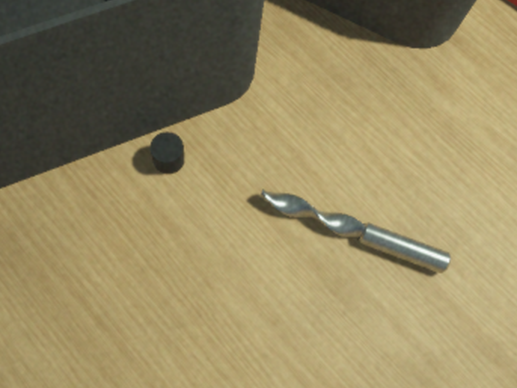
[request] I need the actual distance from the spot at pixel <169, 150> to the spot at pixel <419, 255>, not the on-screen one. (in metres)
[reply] About 0.122 metres.
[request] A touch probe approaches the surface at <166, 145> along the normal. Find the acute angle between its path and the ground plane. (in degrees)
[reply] About 90°.
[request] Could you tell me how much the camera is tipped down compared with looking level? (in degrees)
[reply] About 68°.
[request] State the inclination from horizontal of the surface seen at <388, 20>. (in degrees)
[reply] About 90°.
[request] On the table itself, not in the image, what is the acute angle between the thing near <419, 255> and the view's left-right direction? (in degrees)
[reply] About 20°.
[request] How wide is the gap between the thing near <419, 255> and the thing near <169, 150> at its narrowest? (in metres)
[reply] About 0.040 metres.
